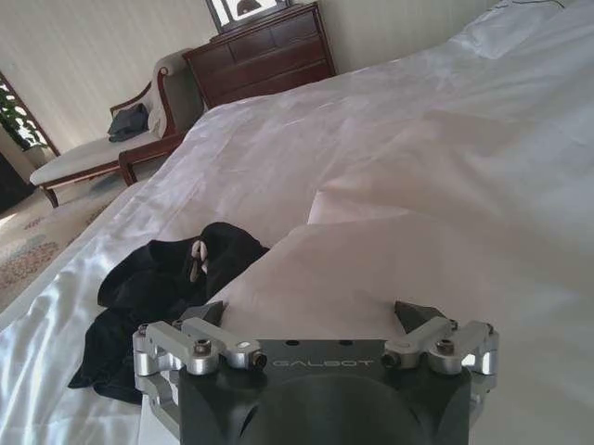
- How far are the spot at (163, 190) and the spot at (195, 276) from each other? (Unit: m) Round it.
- approx. 0.56 m
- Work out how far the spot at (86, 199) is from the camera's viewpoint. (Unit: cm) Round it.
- approx. 356 cm
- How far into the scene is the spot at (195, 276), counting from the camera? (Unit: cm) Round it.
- approx. 56 cm
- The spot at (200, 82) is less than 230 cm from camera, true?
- nope
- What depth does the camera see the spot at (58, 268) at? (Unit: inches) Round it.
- approx. 49 in
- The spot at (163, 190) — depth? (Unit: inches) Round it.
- approx. 41 in
